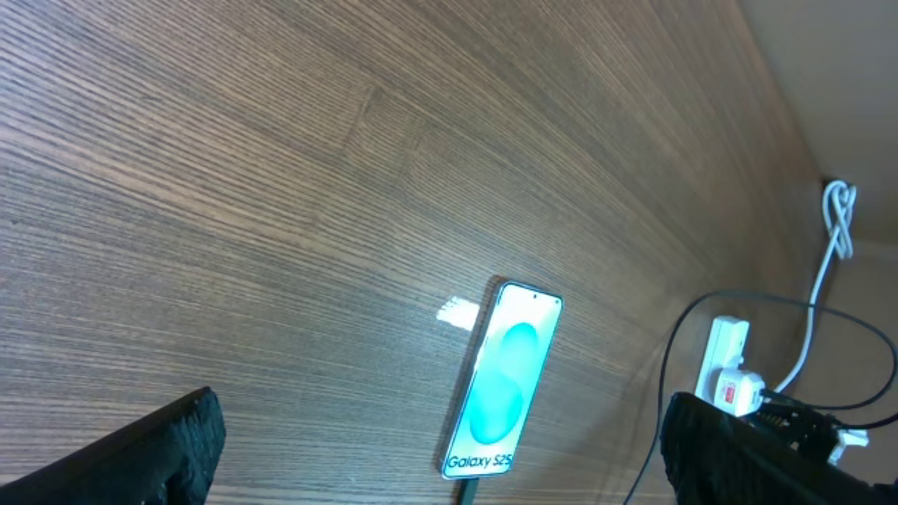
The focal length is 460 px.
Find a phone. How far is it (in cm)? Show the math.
Location: (522, 321)
Edges: (473, 477), (533, 287)
Size in the image = √((533 − 473)² + (477 − 287)²) = 199 px
True size ≈ 14.6 cm
Distance = focal length × true size / size in the image = 460 × 14.6 / 199 = 33.7 cm
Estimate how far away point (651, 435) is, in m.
0.51
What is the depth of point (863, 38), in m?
0.44
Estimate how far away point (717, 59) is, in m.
0.44
